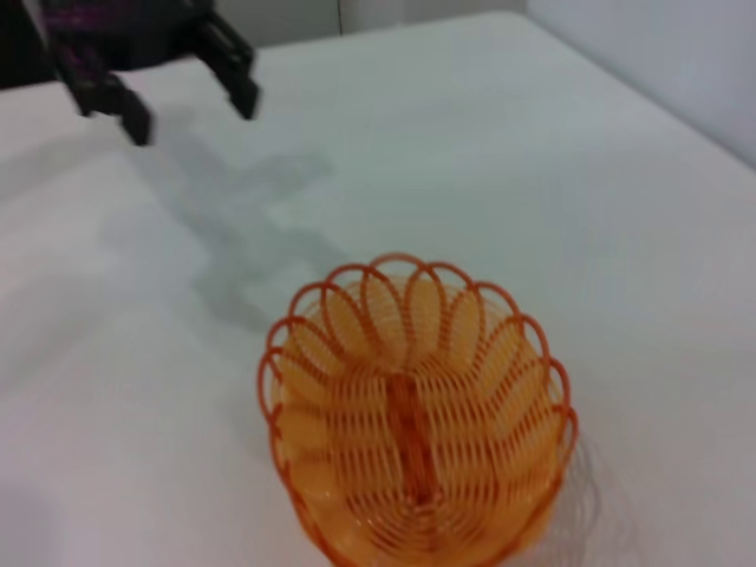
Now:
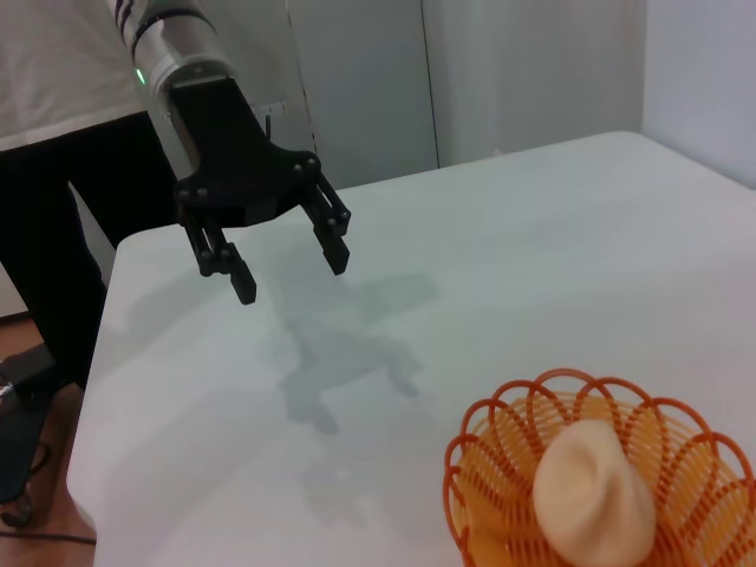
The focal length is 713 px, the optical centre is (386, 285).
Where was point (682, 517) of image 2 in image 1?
[489, 392]
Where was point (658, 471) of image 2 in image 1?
[474, 350]
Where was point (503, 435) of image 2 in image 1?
[335, 316]
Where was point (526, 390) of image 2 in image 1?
[360, 273]
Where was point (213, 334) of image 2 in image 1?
[57, 209]
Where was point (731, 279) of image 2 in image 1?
[584, 169]
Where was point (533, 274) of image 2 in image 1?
[398, 158]
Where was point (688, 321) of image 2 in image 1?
[536, 209]
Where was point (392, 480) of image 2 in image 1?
[231, 359]
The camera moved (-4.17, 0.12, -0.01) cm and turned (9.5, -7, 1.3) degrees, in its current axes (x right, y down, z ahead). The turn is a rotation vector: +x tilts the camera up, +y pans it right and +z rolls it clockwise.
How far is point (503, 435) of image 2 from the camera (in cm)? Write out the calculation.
Match in image 1: (335, 316)
Lens distortion: small
With the camera's turn undone = (335, 316) rotated by (-9.5, 7, -1.3) degrees = (424, 437)
Shift in x = 424 - 503 = -79 px
Pixels from centre = 424 - 386 = 38 px
Depth = (focal length × move right - pixels from centre × move ahead) / shift = (713 × (-4.17) - 38 × (-0.01)) / (-79) = (-2973.21 - (-0.38)) / (-79) = -2972.83 / (-79) = 37.6 cm
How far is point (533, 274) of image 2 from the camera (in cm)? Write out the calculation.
Match in image 1: (398, 158)
Lens distortion: small
With the camera's turn undone = (398, 158) rotated by (-9.5, 7, -1.3) degrees = (484, 276)
Shift in x = 484 - 533 = -49 px
Pixels from centre = 484 - 386 = 98 px
Depth = (focal length × move right - pixels from centre × move ahead) / shift = (713 × (-4.17) - 98 × (-0.01)) / (-49) = (-2973.21 - (-0.98)) / (-49) = -2972.23 / (-49) = 60.7 cm
